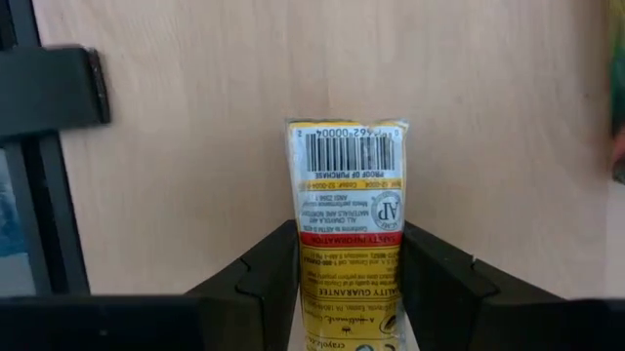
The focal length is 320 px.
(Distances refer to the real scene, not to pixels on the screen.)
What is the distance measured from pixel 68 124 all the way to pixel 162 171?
0.032m

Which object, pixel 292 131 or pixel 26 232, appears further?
pixel 26 232

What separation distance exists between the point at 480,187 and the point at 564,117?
0.036m

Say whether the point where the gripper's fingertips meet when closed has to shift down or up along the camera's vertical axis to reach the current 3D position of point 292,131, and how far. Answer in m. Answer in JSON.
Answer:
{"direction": "up", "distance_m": 0.032}

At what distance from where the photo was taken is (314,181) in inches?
3.37

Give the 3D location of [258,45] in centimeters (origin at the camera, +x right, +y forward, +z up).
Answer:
(-1.7, 10.0, 4.2)

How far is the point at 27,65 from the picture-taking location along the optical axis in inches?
3.78

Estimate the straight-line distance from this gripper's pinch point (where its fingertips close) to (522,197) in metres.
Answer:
0.065

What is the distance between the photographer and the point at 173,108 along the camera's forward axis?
0.103 meters

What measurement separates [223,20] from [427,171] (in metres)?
0.082

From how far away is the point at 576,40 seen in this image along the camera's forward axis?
101 millimetres

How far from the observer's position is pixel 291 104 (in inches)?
4.07

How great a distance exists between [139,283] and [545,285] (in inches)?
5.82

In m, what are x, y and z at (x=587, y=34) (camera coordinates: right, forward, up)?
(0.088, 0.101, 0.046)

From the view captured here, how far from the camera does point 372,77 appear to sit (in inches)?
4.02

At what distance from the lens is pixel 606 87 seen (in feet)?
0.337

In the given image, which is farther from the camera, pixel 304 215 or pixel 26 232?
pixel 26 232

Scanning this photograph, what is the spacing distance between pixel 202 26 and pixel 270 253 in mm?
74

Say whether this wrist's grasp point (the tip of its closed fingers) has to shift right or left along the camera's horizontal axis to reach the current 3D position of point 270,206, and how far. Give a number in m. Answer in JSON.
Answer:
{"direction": "left", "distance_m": 0.024}

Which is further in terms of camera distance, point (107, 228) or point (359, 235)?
point (107, 228)

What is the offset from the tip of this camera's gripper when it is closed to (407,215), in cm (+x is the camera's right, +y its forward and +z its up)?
(2.3, 0.1, 0.6)

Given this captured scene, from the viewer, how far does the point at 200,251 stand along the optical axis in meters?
0.112

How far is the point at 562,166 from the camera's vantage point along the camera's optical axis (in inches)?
4.26

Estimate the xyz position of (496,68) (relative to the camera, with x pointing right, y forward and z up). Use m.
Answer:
(0.060, 0.102, 0.036)

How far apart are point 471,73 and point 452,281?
0.231ft
